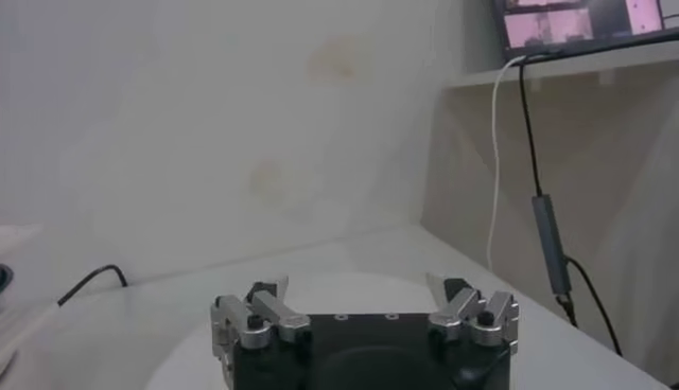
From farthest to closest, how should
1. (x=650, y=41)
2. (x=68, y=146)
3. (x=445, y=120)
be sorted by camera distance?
1. (x=445, y=120)
2. (x=68, y=146)
3. (x=650, y=41)

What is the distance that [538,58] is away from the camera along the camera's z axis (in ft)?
1.604

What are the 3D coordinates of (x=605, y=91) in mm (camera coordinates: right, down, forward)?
(586, -245, 770)

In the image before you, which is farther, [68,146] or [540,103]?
[540,103]

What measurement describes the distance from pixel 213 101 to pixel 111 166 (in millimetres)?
194

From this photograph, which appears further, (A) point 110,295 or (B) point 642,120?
(B) point 642,120

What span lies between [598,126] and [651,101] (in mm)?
166

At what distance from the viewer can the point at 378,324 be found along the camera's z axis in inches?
6.32

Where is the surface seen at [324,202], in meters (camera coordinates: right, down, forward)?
(-0.034, 0.003, 0.666)

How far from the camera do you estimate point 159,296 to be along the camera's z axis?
0.534m

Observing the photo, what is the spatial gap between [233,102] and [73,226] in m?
0.327

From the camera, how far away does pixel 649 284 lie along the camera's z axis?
925 mm

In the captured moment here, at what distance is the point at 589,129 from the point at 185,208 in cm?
86.2

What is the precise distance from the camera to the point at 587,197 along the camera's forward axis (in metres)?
0.811

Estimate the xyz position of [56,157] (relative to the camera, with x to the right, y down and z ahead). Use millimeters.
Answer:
(-443, -69, 537)

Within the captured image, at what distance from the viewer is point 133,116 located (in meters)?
0.554

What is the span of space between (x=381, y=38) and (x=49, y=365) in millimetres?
688

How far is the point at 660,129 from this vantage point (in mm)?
839

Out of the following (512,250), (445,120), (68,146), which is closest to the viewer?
(68,146)

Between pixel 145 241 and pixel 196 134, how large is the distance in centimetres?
20.2

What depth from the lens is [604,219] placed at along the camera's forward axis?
83.8 centimetres

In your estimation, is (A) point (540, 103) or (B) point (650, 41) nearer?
(B) point (650, 41)

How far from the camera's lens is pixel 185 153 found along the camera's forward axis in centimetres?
58.4
